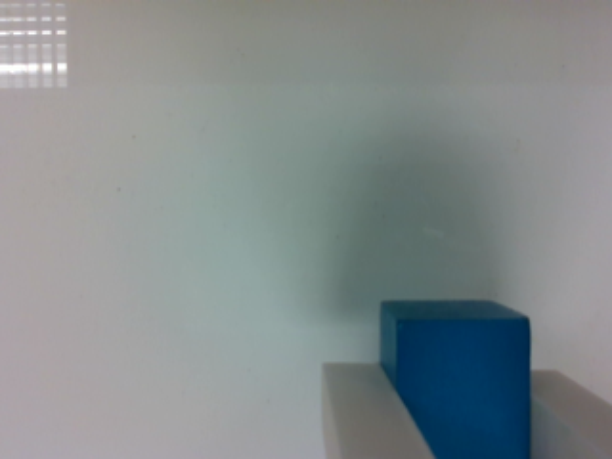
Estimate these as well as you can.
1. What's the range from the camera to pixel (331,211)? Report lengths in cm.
17.4 centimetres
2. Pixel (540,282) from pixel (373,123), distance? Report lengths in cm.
6.8 centimetres
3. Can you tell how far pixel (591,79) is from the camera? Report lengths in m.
0.172 metres
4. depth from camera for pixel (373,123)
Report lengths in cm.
17.3 centimetres
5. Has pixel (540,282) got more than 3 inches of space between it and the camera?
yes
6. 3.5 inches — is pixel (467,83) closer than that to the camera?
no
